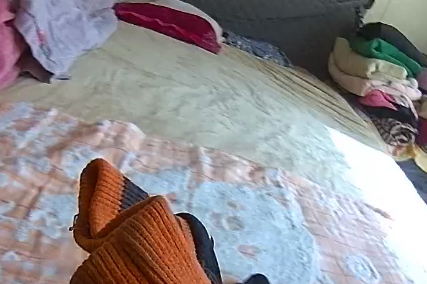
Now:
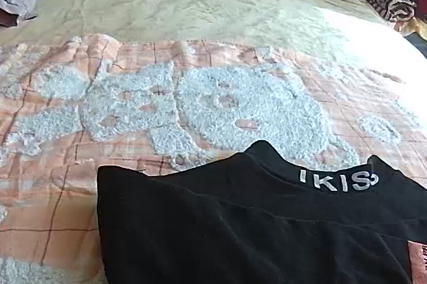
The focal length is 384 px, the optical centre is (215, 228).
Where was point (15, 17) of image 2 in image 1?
[50, 74]
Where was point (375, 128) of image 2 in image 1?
[358, 267]
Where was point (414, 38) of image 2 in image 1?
[408, 165]
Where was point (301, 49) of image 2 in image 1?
[305, 173]
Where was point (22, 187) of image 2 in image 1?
[44, 272]
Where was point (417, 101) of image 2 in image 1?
[400, 240]
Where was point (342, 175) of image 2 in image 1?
out of view
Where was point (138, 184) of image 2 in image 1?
out of view
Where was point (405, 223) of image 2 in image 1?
out of view
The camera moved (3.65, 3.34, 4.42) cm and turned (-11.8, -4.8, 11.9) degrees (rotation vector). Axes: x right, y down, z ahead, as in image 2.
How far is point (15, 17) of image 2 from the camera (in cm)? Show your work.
Match in image 1: (50, 74)
Lens distortion: too large to triangulate
Depth ≈ 54.6 cm
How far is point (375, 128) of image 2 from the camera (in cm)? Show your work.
Match in image 1: (358, 267)
Lens distortion: too large to triangulate
Depth ≈ 46.7 cm
